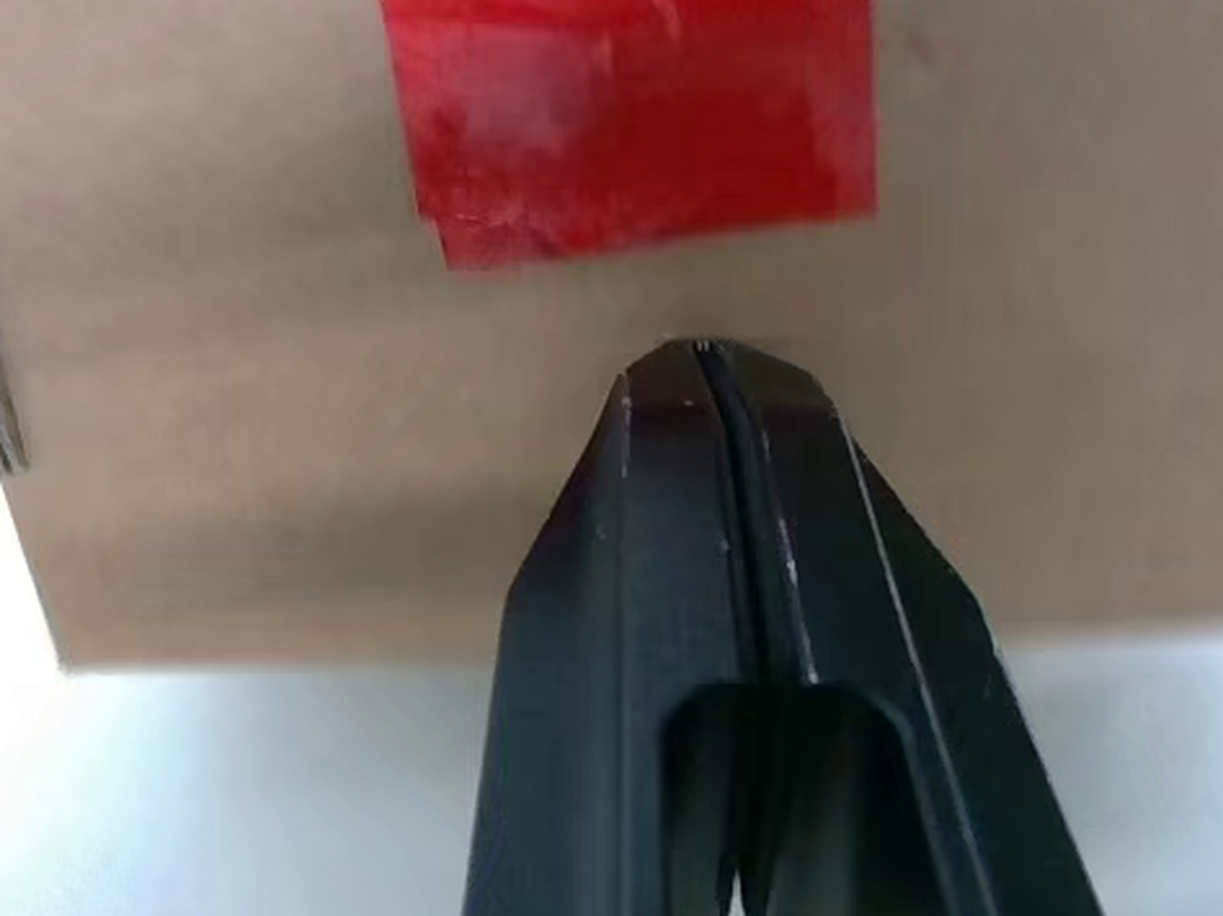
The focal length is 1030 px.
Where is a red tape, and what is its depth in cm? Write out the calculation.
Location: (610, 16)
Endpoints: (387, 37), (871, 8)
Size in the image = √((871 - 387)² + (37 - 8)²) = 485 px
Physical size ≈ 4.1 cm
Depth = focal length · physical size / size in the image = 1030 · 4.1 / 485 = 8.7 cm
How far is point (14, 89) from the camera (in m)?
0.09
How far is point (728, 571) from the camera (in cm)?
6.3
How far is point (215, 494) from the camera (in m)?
0.10
